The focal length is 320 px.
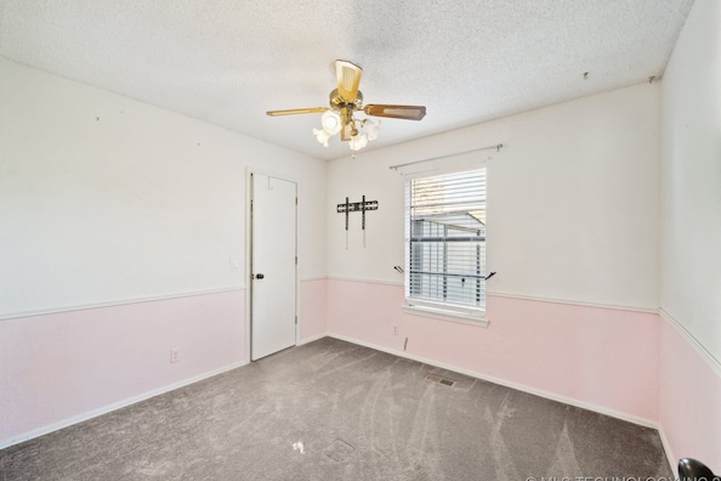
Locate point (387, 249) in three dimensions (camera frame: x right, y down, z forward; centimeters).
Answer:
(33, 11, 381)

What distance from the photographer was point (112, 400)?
2.49m

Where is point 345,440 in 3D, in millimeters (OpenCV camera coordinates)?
(-101, 1337, 2144)

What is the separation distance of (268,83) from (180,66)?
0.58m

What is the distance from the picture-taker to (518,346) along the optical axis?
2.87 m

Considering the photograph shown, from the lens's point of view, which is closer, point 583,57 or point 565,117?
point 583,57

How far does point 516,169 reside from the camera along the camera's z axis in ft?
9.48

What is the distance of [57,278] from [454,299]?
11.0 feet

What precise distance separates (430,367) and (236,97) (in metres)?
3.11

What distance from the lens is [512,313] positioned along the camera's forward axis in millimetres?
2913

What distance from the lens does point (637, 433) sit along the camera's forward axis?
2.22 m

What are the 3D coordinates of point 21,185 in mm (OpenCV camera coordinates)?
(-2254, -367, 2111)

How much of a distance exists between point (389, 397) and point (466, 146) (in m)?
2.46

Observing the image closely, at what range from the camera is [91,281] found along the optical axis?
2420 millimetres

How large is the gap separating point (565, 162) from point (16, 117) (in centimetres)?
400

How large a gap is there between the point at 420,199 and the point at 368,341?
184cm

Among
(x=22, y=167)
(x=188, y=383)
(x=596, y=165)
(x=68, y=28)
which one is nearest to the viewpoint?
(x=68, y=28)

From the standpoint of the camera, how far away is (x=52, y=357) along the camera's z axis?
2245mm

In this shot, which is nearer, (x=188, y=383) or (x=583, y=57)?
(x=583, y=57)

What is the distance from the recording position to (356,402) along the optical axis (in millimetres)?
2611

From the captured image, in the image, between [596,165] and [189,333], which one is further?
[189,333]

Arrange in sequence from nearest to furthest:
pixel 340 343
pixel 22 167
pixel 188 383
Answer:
pixel 22 167, pixel 188 383, pixel 340 343

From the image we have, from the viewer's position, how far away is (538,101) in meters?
2.64
